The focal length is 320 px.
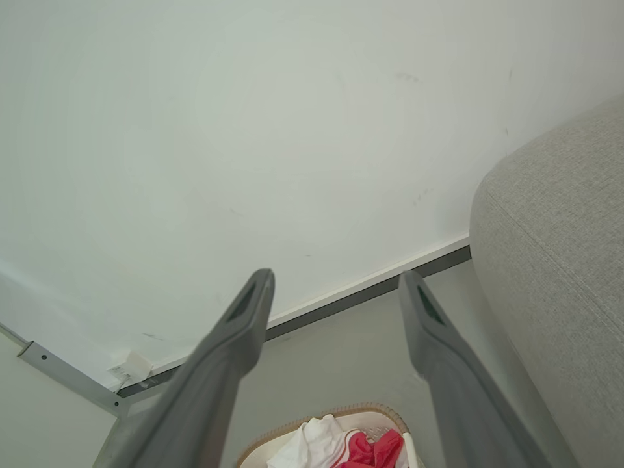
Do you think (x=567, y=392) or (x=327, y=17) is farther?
(x=327, y=17)

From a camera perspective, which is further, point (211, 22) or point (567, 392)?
point (211, 22)

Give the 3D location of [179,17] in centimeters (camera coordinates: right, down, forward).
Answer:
(-21.3, -34.8, 54.2)

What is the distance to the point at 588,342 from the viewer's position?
0.198 metres

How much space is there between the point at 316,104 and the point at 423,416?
58.5cm

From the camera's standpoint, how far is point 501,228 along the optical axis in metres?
0.325

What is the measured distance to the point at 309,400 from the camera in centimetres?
67.8

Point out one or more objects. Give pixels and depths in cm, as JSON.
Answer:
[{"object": "basket", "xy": [372, 411], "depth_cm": 42.2}]

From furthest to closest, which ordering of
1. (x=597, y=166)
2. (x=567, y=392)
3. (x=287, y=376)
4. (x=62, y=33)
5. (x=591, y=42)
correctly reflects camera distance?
1. (x=287, y=376)
2. (x=62, y=33)
3. (x=591, y=42)
4. (x=597, y=166)
5. (x=567, y=392)

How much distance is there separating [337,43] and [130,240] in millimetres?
615

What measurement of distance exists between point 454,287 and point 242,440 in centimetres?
59.4

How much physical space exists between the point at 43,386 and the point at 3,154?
1.775 feet

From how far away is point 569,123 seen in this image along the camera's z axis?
1.115 feet

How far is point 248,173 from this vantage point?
66.8 cm

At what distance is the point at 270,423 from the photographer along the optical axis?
68.3cm

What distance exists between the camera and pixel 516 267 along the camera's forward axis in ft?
0.961

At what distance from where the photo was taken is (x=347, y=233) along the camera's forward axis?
0.722 m

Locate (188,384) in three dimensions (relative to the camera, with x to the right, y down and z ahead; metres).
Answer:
(-0.027, 0.033, 0.069)
